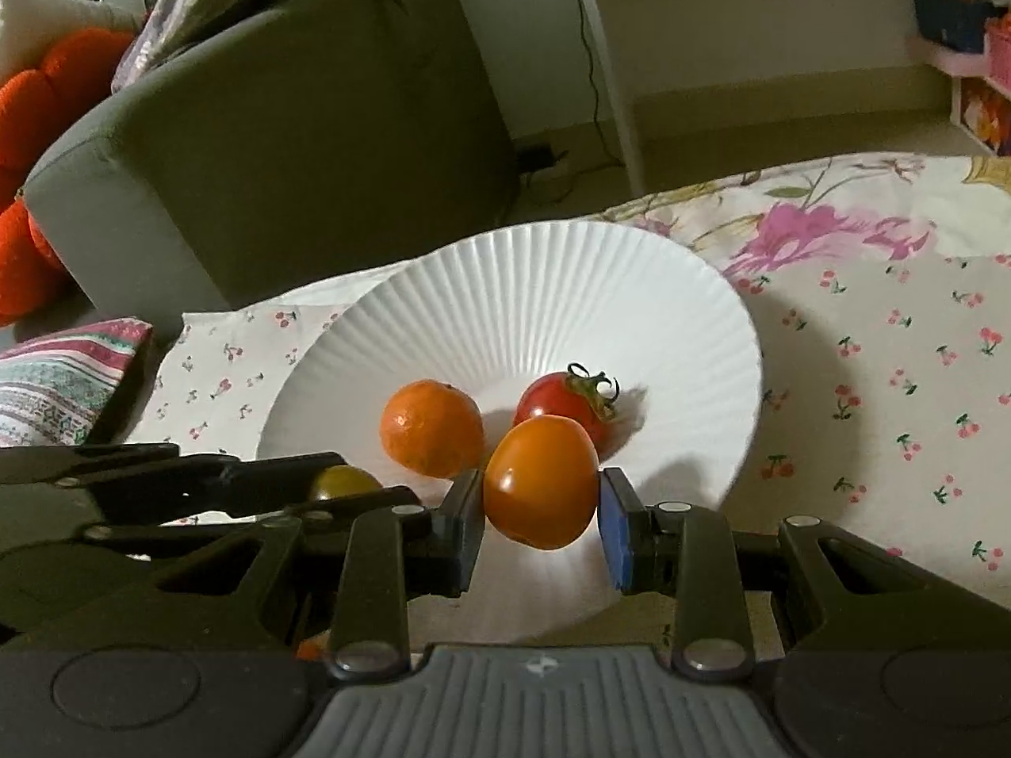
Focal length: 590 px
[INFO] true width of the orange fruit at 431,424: 4.2 cm.
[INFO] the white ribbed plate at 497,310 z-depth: 29.0 cm.
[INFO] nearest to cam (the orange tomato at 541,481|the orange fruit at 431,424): The orange tomato.
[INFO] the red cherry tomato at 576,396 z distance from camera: 21.5 cm.
